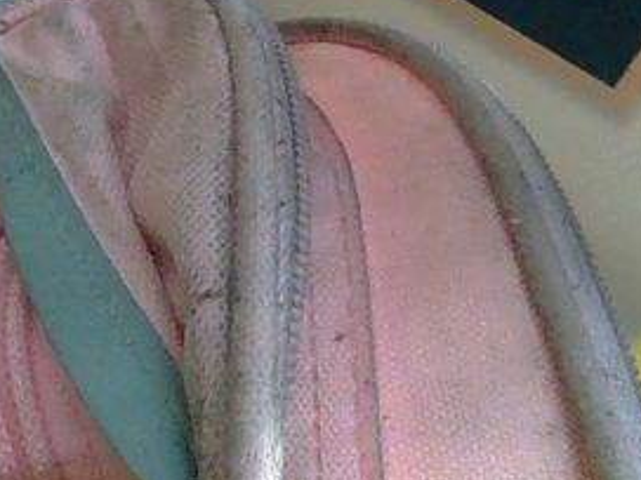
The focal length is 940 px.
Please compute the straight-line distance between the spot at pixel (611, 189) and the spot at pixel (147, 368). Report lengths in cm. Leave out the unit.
56.3
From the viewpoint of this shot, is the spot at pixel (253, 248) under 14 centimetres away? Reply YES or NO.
YES.
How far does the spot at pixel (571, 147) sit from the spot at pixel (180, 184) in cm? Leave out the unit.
54.7
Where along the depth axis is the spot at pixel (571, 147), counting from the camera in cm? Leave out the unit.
61.5
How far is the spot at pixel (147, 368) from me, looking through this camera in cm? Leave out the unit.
8.8
